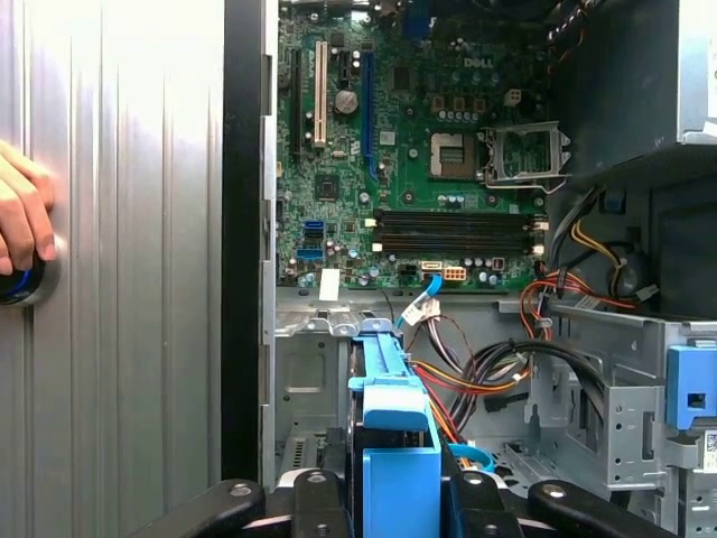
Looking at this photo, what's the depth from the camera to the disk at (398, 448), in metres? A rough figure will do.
About 0.12 m
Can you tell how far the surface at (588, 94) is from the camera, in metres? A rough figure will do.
About 0.35 m
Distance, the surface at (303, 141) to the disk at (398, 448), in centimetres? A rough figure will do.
About 31 cm
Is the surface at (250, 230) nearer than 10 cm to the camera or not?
No
